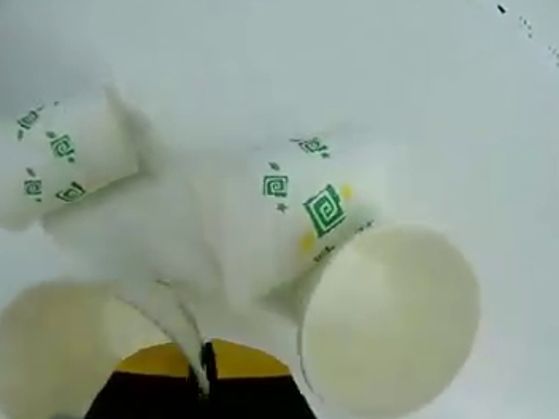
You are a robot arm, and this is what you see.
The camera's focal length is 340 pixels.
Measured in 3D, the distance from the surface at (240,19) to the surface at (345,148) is 135mm.
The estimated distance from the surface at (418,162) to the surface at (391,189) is 27mm.
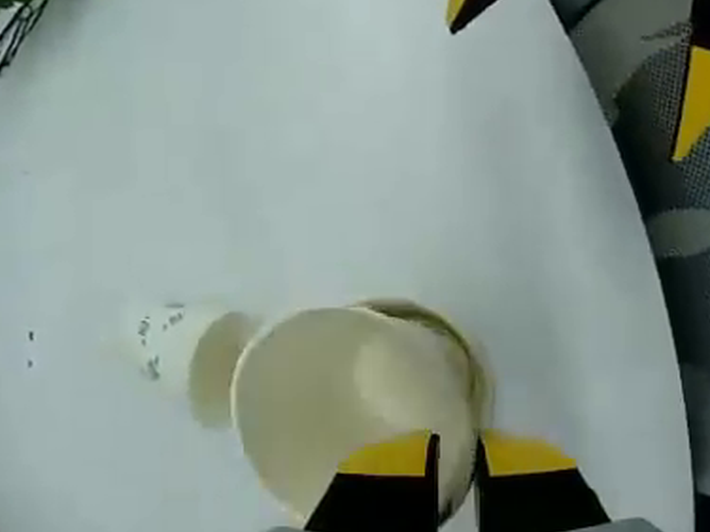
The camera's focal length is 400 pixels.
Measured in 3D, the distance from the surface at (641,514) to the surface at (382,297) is 241mm.
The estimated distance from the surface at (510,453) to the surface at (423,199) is 183mm.
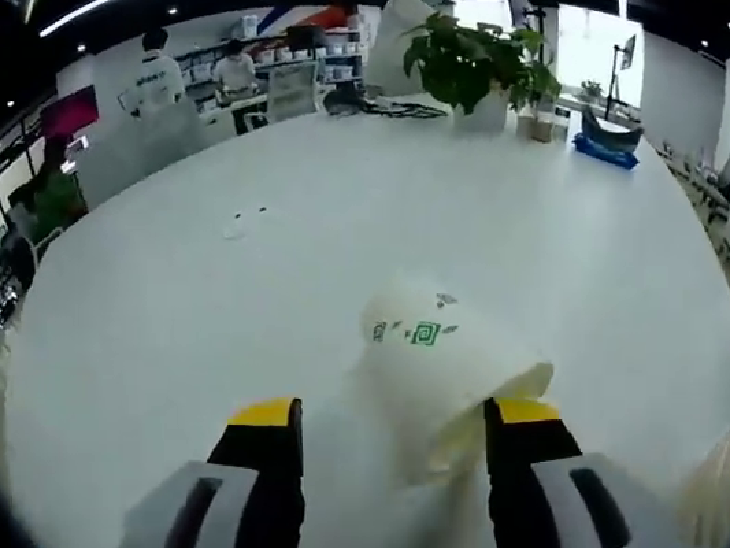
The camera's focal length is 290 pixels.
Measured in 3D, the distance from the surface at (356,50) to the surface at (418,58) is 4954mm.
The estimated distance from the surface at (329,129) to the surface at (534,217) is 564mm.
